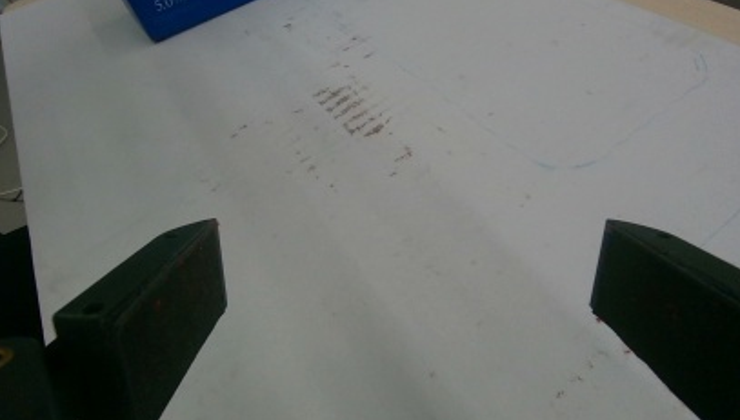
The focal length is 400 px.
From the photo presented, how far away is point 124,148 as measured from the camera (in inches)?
15.34

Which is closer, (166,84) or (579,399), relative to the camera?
(579,399)

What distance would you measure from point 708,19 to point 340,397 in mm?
457

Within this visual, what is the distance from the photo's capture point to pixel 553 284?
248 millimetres

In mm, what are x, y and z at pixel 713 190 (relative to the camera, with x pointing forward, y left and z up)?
(264, -231, 13)

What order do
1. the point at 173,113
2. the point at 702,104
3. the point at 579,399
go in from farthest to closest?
1. the point at 173,113
2. the point at 702,104
3. the point at 579,399

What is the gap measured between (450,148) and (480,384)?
0.179m

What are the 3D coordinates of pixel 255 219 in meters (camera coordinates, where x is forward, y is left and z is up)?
(0.314, 0.091, -0.007)

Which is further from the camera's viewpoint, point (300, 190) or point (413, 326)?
point (300, 190)

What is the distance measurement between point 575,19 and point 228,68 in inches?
14.43

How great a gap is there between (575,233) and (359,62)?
264mm

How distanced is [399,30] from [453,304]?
0.312m

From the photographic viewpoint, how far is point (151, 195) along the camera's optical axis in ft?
1.142

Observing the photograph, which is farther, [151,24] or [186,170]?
[151,24]

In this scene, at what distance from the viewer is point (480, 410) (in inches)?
8.53

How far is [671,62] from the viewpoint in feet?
1.106

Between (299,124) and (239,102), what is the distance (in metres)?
0.079

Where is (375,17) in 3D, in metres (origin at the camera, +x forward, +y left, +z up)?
(0.450, -0.006, 0.220)

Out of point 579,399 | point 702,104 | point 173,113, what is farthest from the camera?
point 173,113

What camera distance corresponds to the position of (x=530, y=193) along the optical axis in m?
0.287

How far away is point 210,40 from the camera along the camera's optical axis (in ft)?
1.555

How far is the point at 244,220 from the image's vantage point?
1.034 ft

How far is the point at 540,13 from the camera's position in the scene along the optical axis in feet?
1.338
